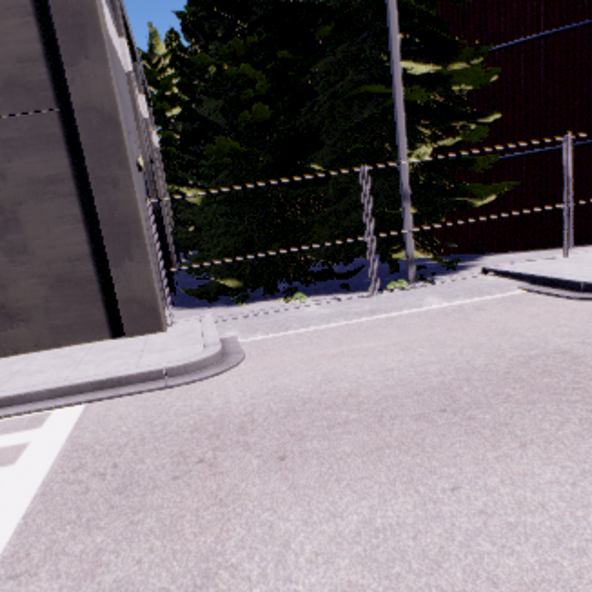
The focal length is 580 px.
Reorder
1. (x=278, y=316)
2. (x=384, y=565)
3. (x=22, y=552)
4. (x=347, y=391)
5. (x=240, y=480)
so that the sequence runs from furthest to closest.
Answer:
1. (x=278, y=316)
2. (x=347, y=391)
3. (x=240, y=480)
4. (x=22, y=552)
5. (x=384, y=565)

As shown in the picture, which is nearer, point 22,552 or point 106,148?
point 22,552

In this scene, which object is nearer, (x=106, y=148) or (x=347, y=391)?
(x=347, y=391)

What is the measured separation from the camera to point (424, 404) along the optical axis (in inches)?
282

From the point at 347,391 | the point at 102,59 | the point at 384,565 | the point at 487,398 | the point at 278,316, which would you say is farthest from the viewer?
the point at 278,316

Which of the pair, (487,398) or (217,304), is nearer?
(487,398)

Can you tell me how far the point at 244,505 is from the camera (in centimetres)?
509

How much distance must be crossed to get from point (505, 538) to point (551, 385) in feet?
11.6

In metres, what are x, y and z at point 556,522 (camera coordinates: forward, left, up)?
(4.25, -1.96, -1.72)

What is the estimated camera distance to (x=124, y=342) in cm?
1285

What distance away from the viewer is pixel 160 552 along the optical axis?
4.45 meters

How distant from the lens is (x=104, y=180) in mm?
12900

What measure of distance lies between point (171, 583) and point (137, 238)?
396 inches

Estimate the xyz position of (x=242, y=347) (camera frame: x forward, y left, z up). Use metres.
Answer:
(11.83, 1.12, -1.13)

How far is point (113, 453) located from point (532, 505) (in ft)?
15.7

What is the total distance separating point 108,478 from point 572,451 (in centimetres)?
477

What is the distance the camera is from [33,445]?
7523 mm

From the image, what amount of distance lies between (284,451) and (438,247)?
13.1 meters

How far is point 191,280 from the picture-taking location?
26859 mm

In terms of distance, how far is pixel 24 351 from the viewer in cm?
1314

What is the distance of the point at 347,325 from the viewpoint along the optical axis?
1251 cm

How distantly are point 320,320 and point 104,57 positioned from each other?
696 centimetres

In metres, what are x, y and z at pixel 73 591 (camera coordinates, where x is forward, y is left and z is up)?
(4.05, 1.71, -2.26)
